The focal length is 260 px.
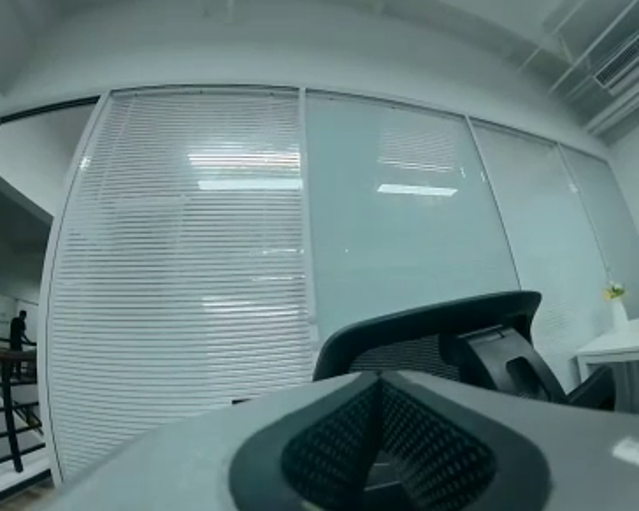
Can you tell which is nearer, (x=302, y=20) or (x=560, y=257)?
(x=560, y=257)

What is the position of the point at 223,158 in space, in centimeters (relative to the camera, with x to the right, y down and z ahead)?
(-43.1, -42.1, 112.5)

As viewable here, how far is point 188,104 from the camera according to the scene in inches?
46.84

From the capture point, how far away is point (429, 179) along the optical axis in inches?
48.86

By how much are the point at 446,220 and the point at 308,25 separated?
161.6 cm

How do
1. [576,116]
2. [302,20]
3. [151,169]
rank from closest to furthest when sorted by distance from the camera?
[151,169] < [302,20] < [576,116]

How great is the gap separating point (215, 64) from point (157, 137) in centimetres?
56.1

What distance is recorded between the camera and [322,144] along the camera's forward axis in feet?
3.979

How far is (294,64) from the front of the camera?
134.5 cm

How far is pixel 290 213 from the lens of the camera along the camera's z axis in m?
1.090

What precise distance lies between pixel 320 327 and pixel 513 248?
110.8cm

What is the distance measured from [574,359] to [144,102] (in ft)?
9.007

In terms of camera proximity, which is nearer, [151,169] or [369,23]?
[151,169]

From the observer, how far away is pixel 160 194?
104.2cm

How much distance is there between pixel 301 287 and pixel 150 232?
0.639 meters

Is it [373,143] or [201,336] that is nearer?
[201,336]

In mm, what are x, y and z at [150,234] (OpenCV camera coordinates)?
(-674, -79, 991)

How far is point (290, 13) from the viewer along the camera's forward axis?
149.6cm

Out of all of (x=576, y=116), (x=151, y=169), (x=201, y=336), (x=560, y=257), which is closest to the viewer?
(x=201, y=336)

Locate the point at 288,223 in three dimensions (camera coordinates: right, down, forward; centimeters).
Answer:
(-12.6, -12.8, 107.6)

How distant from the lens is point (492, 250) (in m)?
1.172

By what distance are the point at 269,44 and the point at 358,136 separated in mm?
862

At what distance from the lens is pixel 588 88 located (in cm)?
165.8
